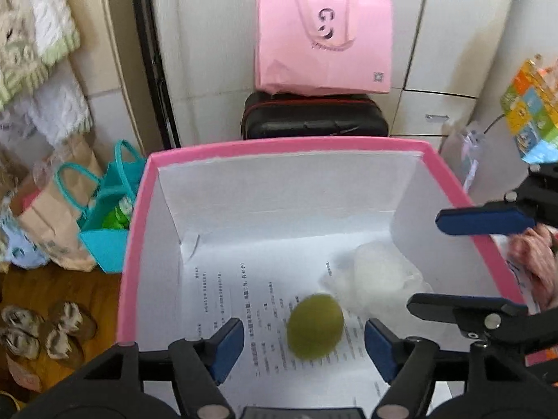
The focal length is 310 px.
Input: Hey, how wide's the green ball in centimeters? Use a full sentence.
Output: The span of the green ball from edge to edge is 4.0cm.
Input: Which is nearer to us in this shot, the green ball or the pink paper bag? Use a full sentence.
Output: Of the green ball and the pink paper bag, nearest the camera position is the green ball.
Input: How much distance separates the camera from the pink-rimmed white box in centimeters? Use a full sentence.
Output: The pink-rimmed white box lies at roughly 14.3cm from the camera.
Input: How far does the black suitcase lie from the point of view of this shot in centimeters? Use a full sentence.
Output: The estimated depth of the black suitcase from the camera is 66.0cm.
